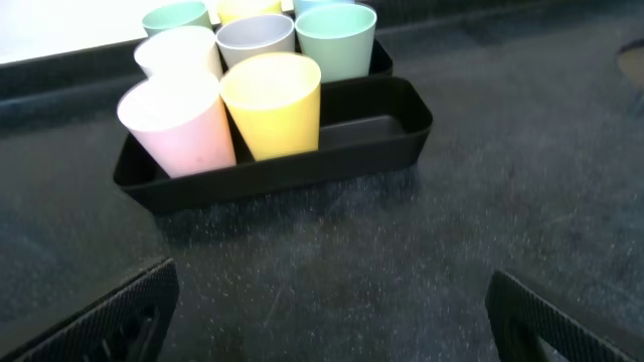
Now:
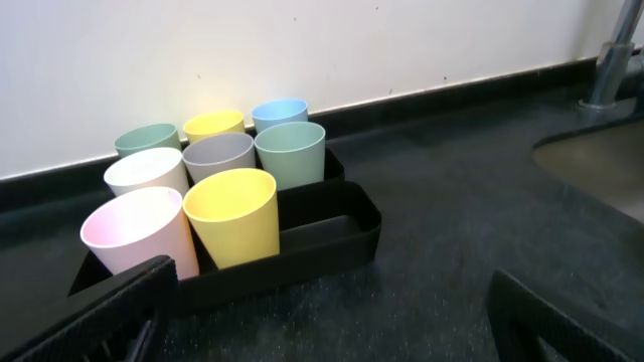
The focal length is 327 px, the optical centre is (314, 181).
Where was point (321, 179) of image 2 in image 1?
[366, 73]
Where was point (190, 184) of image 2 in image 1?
[224, 69]
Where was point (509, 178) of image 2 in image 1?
[582, 86]
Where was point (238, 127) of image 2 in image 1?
[276, 8]
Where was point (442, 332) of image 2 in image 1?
[481, 239]
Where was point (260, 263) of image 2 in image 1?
[299, 158]
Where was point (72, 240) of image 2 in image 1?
[111, 122]
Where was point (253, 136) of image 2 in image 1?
[293, 18]
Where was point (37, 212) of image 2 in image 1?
[73, 94]
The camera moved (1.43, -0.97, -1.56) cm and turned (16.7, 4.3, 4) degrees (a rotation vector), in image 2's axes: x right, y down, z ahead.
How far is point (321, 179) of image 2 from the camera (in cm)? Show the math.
Same point in image 1: (366, 73)
Lens distortion: small
Corrected for the turn = (366, 73) rotated by (-16.7, -4.3, -4) degrees = (335, 170)
Parallax in x = 335 - 321 = 14 px
Pixels from centre = 335 - 314 = 21 px
Depth = (focal length * move right - pixels from centre * move ahead) / parallax = (327 * 1.43 - 21 * (-1.56)) / 14 = (467.61 - (-32.76)) / 14 = 500.37 / 14 = 35.7 cm
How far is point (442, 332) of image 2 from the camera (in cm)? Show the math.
Same point in image 1: (481, 239)
Lens distortion: small
Corrected for the turn = (481, 239) rotated by (-16.7, -4.3, -4) degrees = (472, 329)
Parallax in x = 472 - 442 = 30 px
Pixels from centre = 472 - 314 = 158 px
Depth = (focal length * move right - pixels from centre * move ahead) / parallax = (327 * 1.43 - 158 * (-1.56)) / 30 = (467.61 - (-246.48)) / 30 = 714.09 / 30 = 23.8 cm
